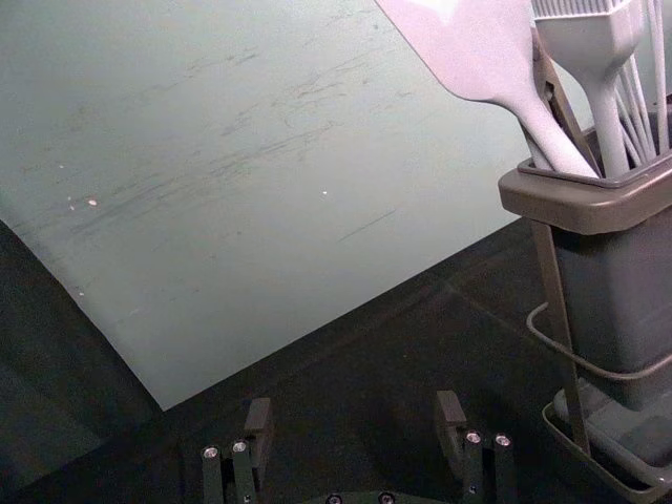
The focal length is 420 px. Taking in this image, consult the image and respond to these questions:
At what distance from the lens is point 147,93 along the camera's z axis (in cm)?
57.4

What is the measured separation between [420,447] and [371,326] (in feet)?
0.613

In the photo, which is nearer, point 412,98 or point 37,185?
point 37,185

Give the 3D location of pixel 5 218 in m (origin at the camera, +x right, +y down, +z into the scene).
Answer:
(-0.455, -0.037, 0.562)

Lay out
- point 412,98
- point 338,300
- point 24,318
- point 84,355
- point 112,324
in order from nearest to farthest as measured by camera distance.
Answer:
point 24,318, point 84,355, point 112,324, point 412,98, point 338,300

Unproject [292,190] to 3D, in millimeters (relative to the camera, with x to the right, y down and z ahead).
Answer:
(-74, -90, 679)

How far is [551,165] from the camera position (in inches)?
9.37

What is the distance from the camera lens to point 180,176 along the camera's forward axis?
618mm

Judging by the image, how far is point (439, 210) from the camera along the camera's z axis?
78.3cm

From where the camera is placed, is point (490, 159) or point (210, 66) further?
point (490, 159)

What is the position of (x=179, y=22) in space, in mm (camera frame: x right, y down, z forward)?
(-217, -305, 561)

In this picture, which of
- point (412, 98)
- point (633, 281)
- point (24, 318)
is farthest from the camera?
point (412, 98)

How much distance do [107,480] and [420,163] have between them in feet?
2.123

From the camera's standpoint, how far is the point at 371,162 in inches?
27.95

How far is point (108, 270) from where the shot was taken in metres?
0.621

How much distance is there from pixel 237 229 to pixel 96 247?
20.7 centimetres

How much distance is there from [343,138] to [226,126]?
188mm

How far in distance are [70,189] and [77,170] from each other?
0.029m

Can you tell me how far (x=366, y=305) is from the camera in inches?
23.20

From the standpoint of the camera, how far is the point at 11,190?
55.5cm

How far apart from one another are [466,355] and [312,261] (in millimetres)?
340

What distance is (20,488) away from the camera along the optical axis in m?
0.521
